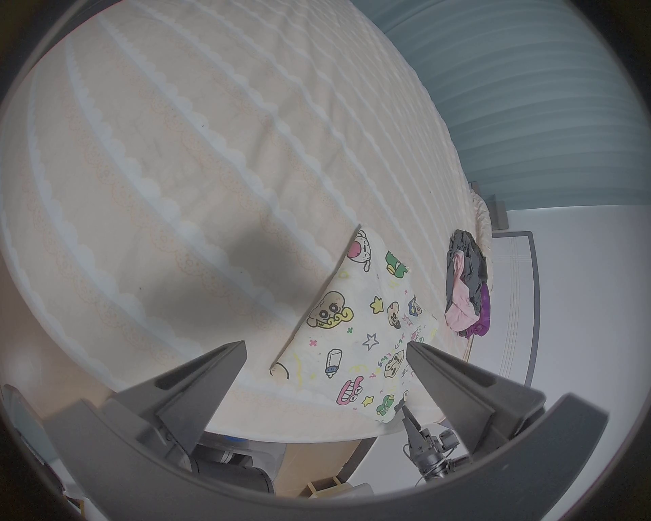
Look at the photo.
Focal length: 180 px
Report the depth value at pixel x=308, y=221.
[A] 13 centimeters
[B] 29 centimeters
[C] 19 centimeters
[C] 19 centimeters
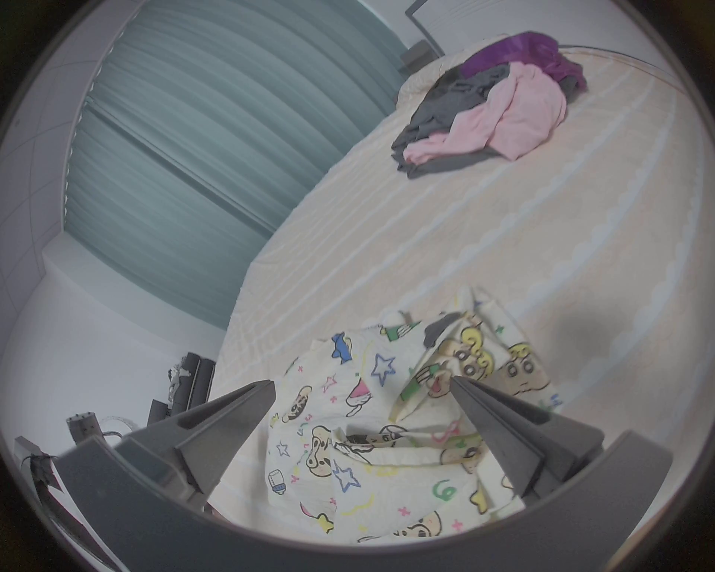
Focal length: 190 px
Report the depth value at pixel x=318, y=263.
[A] 246 centimeters
[B] 78 centimeters
[C] 44 centimeters
[D] 139 centimeters
[C] 44 centimeters
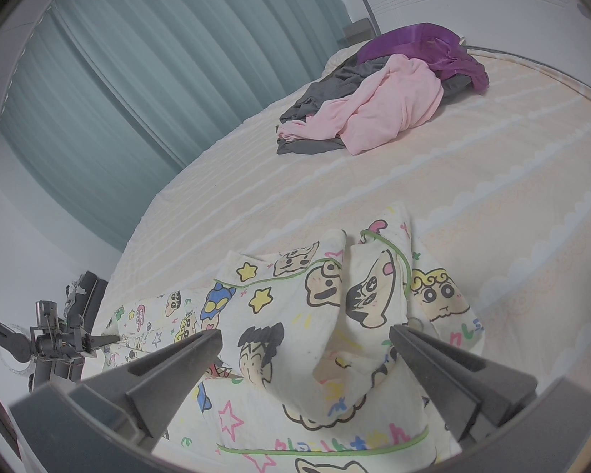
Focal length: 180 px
Report the depth value at pixel x=318, y=185.
[A] 17 centimeters
[B] 25 centimeters
[B] 25 centimeters
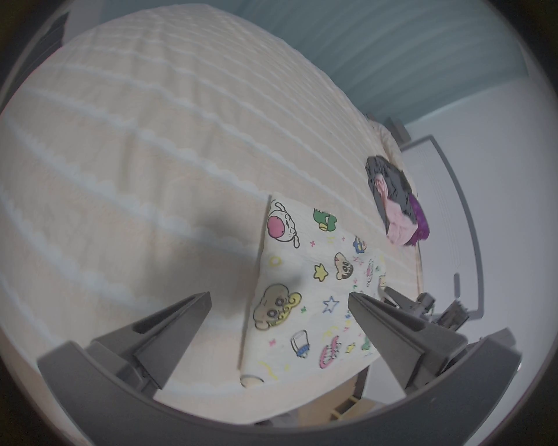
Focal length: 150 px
Report the depth value at pixel x=323, y=290.
[A] 53 centimeters
[B] 16 centimeters
[C] 29 centimeters
[B] 16 centimeters
